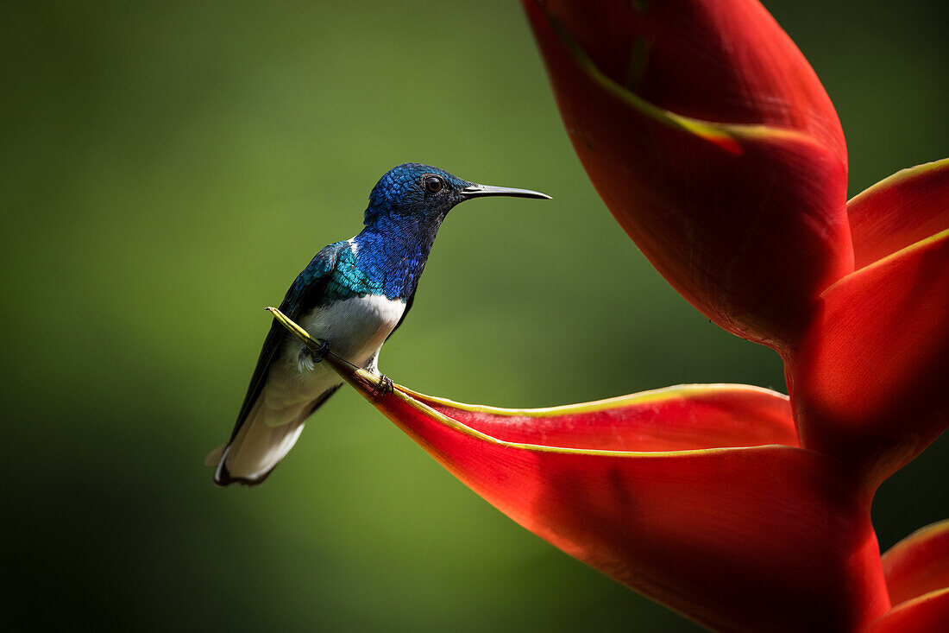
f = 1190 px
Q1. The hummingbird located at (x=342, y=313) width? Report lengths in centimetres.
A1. 3.4

